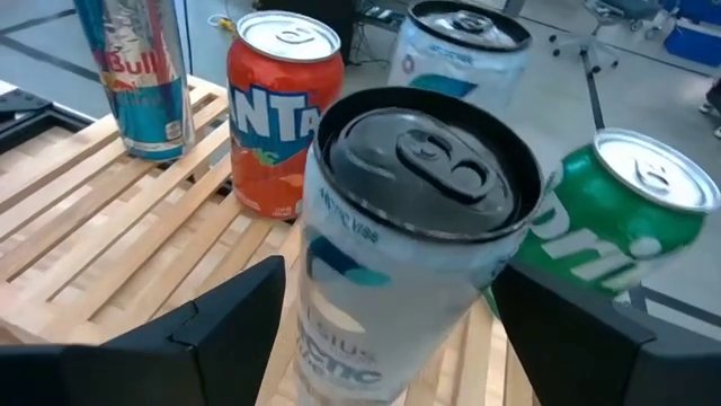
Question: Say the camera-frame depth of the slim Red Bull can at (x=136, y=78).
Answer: ~22.9 centimetres

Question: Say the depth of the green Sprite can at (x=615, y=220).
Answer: ~15.8 centimetres

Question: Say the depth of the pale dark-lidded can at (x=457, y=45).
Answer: ~14.1 centimetres

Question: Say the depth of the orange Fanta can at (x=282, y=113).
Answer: ~19.4 centimetres

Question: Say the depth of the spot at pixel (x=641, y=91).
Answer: ~277.9 centimetres

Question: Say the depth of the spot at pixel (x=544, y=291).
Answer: ~8.1 centimetres

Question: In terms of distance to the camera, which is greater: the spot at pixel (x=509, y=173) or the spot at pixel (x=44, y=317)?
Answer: the spot at pixel (x=44, y=317)

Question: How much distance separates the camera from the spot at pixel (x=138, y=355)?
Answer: ~4.6 centimetres

